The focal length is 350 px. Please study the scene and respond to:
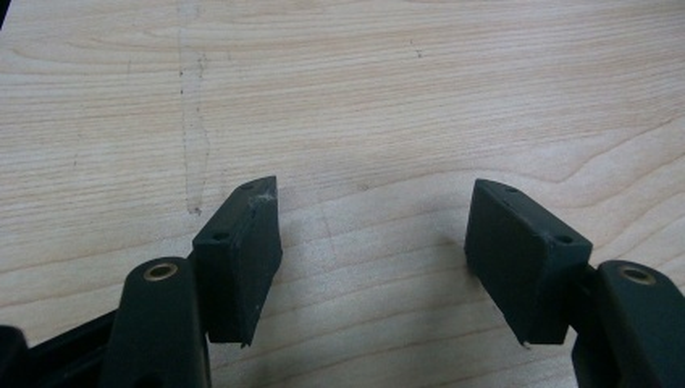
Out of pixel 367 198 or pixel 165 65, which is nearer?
pixel 367 198

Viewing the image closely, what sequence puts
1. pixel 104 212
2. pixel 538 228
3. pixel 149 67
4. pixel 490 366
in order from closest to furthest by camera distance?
pixel 538 228 < pixel 490 366 < pixel 104 212 < pixel 149 67

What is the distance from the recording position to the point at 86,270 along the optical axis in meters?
0.11

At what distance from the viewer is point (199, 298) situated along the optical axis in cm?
6.6

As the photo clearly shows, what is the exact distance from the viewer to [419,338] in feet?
0.32

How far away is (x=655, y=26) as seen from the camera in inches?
6.29

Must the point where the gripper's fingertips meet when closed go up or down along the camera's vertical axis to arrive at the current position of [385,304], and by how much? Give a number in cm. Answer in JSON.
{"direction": "down", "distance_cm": 2.4}

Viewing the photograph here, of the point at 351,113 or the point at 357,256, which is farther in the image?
the point at 351,113

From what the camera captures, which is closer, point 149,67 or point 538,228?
point 538,228

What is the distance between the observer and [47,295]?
0.338 ft

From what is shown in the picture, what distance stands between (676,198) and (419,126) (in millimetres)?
89

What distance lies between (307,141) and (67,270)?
86 mm

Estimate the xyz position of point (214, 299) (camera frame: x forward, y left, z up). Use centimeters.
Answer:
(6.8, 2.5, -2.0)

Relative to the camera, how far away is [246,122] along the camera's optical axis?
133 mm

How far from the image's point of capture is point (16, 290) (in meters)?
0.10

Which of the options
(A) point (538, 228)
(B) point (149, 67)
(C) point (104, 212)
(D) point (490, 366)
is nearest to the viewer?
(A) point (538, 228)

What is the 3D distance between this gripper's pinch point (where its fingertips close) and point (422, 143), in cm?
3.6

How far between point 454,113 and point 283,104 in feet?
0.22

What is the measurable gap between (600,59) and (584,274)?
133mm

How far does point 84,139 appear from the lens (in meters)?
0.13

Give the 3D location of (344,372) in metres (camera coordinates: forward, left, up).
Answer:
(0.093, -0.001, -0.047)

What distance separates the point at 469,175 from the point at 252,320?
0.09 meters

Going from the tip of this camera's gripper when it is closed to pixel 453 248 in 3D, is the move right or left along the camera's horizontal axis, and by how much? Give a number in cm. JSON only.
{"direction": "right", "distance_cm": 2.5}

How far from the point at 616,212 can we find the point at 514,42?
0.278ft

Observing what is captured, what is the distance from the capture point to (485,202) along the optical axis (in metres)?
0.08

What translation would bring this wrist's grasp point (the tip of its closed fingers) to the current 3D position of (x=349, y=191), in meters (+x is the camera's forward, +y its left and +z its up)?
(0.006, 0.007, 0.008)

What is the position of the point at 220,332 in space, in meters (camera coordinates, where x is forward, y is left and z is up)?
(0.070, 0.024, -0.027)
